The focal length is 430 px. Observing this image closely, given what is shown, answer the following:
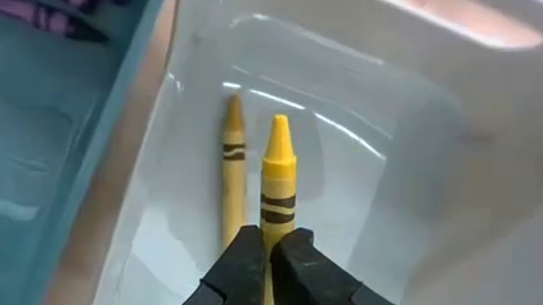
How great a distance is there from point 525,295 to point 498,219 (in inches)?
1.14

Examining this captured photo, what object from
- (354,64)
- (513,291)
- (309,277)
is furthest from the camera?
(354,64)

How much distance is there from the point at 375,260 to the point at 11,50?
0.548 ft

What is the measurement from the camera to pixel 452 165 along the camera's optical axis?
18.8 centimetres

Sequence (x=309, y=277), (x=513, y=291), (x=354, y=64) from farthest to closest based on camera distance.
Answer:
(x=354, y=64)
(x=513, y=291)
(x=309, y=277)

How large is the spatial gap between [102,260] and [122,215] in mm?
20

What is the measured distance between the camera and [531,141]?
15.5 centimetres

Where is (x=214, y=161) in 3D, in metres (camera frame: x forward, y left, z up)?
(0.169, 0.023, -0.004)

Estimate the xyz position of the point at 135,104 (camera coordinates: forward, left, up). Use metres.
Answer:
(0.160, 0.052, 0.018)

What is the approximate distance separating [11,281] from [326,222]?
0.424 feet

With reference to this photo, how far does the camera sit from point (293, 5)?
15.4 cm

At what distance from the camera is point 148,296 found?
0.17 meters

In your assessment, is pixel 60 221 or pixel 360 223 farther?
pixel 360 223

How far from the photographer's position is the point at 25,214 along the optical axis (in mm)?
155

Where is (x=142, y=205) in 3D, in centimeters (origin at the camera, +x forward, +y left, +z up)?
(16.5, 5.1, -2.1)

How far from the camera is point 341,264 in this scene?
0.19 metres

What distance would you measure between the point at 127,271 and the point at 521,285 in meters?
0.14

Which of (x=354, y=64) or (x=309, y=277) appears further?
(x=354, y=64)

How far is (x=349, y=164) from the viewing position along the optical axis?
0.18 m

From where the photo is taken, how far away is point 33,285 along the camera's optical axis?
157mm

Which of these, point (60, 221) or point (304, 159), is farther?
point (304, 159)

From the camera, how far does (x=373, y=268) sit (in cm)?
18.9
